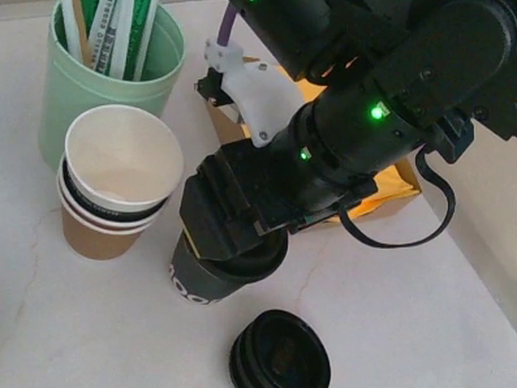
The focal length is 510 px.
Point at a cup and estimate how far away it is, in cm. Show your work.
Pixel: (124, 160)
Endpoints: (65, 163), (182, 163)
Size in pixels = 182 - 65 = 117 px
Physical size ≈ 8.5 cm
Distance from the camera = focal length * physical size / size in pixels = 510 * 8.5 / 117 = 37.1 cm
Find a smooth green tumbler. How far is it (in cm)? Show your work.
Pixel: (76, 89)
Endpoints: (45, 83), (168, 95)
Size in pixels = sqrt((168 - 45)^2 + (95 - 83)^2) = 124 px
Physical size ≈ 9.8 cm
Distance from the camera = focal length * physical size / size in pixels = 510 * 9.8 / 124 = 40.3 cm
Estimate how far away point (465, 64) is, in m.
0.194
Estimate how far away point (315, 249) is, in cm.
58.2
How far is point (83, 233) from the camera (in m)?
0.409
